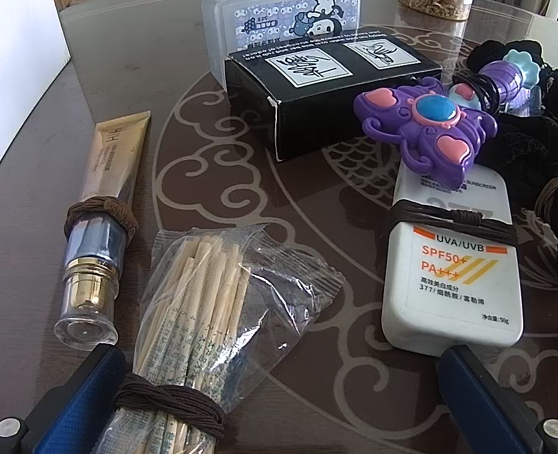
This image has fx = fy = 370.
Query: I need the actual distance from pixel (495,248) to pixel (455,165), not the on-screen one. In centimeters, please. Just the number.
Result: 3.2
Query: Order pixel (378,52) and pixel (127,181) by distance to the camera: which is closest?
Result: pixel (127,181)
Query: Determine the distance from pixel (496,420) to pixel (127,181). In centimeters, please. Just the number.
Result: 15.5
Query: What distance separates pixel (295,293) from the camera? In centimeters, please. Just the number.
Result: 12.5
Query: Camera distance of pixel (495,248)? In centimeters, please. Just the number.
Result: 11.1
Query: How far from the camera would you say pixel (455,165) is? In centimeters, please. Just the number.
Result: 11.5
